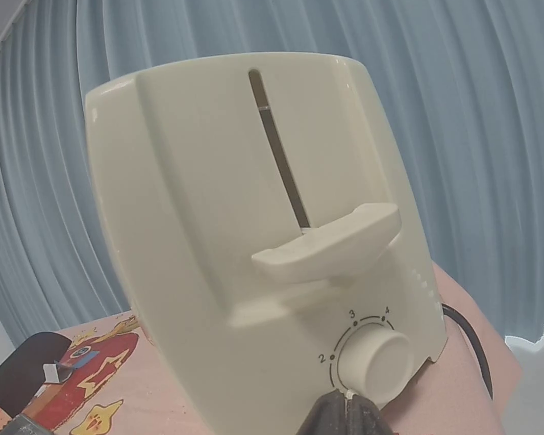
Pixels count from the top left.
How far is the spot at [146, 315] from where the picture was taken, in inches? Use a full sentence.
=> The spot at [146, 315] appears at a camera distance of 2.8 inches.
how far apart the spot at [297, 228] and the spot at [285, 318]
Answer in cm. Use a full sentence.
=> As the crow flies, the spot at [297, 228] to the spot at [285, 318] is 3.1 centimeters.
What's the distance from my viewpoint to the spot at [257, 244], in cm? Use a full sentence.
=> The estimated depth of the spot at [257, 244] from the camera is 8.5 centimeters.
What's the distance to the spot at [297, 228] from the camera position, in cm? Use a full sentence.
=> The camera sees the spot at [297, 228] at a depth of 9.1 centimeters.
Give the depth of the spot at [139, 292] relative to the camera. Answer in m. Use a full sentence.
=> In camera coordinates, the spot at [139, 292] has a depth of 0.071 meters.
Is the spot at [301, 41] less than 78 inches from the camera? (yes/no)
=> Yes
